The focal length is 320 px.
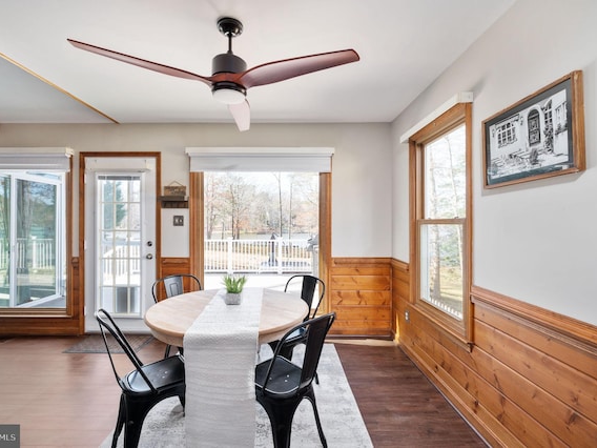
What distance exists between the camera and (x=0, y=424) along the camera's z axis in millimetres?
2077

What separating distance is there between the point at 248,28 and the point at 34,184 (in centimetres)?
394

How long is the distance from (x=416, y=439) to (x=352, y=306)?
179 centimetres

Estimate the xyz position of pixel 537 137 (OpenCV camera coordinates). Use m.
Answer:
(1.14, -0.42, 1.61)

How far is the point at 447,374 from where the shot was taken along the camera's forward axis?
2550 millimetres

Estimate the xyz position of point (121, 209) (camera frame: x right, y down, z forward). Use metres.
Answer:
(-2.09, -0.17, 3.73)

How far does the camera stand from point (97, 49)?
1519mm

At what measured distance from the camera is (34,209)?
13.4ft

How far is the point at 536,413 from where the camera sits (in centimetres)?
167

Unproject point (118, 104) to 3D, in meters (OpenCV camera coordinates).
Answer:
(-1.78, -1.18, 3.12)

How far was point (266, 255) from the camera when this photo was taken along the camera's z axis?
739 centimetres

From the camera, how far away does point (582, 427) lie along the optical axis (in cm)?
141

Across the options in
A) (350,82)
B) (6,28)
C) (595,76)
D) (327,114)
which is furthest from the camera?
(327,114)

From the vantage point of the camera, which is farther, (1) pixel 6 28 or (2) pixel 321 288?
(2) pixel 321 288

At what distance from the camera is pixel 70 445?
1905 mm

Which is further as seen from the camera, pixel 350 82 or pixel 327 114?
pixel 327 114

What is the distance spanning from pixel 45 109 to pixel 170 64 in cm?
209

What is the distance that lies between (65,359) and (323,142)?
3.49 meters

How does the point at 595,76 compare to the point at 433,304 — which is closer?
the point at 595,76

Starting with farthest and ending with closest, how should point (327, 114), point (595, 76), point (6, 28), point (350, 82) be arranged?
point (327, 114) > point (350, 82) > point (6, 28) > point (595, 76)

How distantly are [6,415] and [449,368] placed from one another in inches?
126

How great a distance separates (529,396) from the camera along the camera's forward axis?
1.72m

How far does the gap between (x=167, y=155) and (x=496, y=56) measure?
322cm
